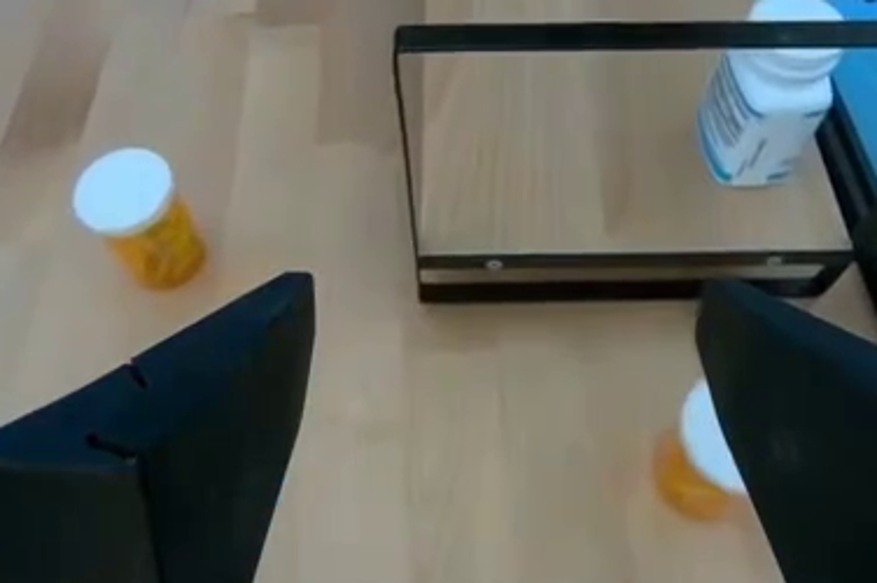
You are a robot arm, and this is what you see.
the on-screen vertical direction for getting the white cap @ [124, 185] to the larger white bottle @ [768, 96] is up
to line up with the gripper, the white cap @ [124, 185] should go in the frame to the right.
The side of the image the larger white bottle @ [768, 96] must move toward to reach the white cap @ [124, 185] is the left.
